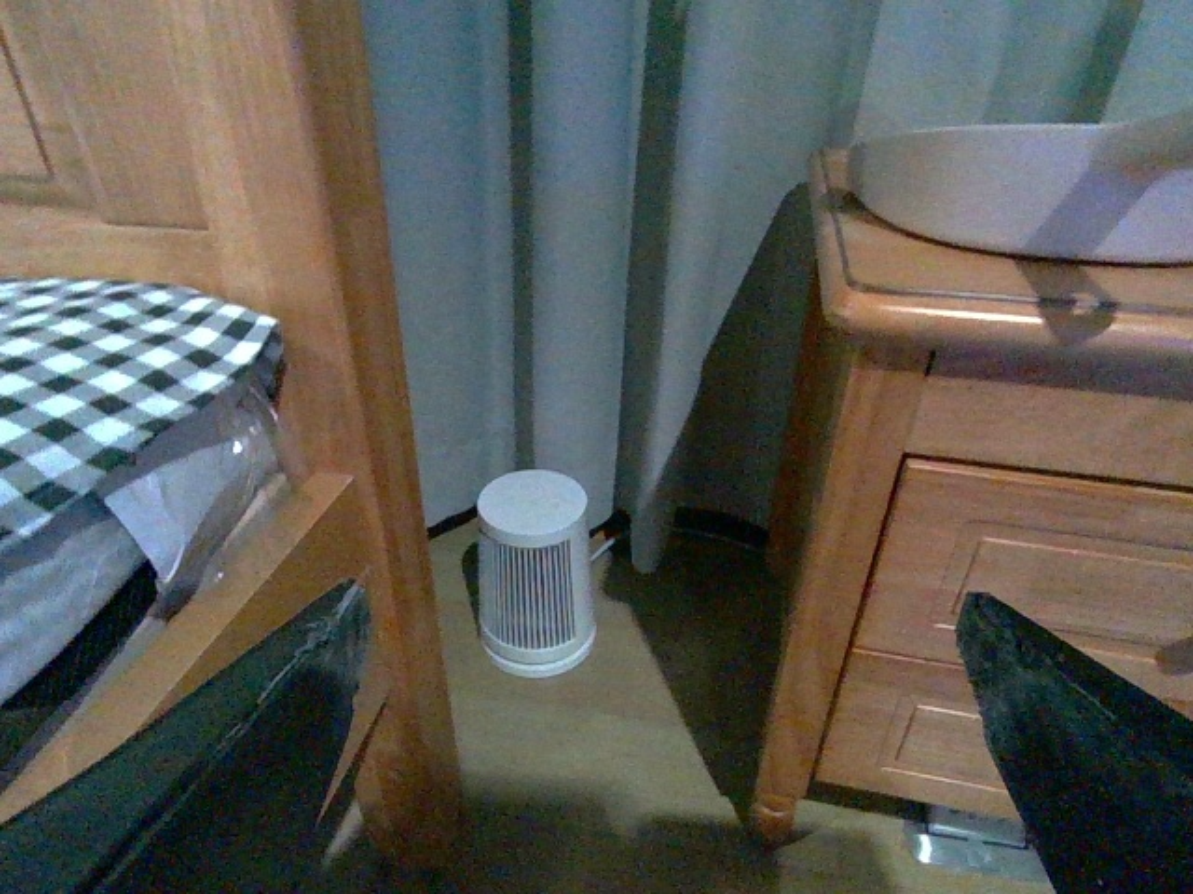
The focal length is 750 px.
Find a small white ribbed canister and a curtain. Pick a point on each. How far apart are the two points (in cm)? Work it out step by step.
Small white ribbed canister: at (537, 568), depth ≈ 74.7 cm
Curtain: at (562, 244), depth ≈ 73.2 cm
Offset in the image plane ≈ 32.2 cm
Depth offset = 74.7 - 73.2 = 1.5 cm
Total distance = √(offset in the image plane² + depth offset²) = √(32.2² + 1.5²) = 32.2 cm
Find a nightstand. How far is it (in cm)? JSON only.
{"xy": [932, 524], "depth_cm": 42.1}
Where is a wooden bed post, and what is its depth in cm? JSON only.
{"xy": [364, 429], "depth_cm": 38.6}
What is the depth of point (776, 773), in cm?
57.2
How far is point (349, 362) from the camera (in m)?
0.365
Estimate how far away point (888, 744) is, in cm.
53.1
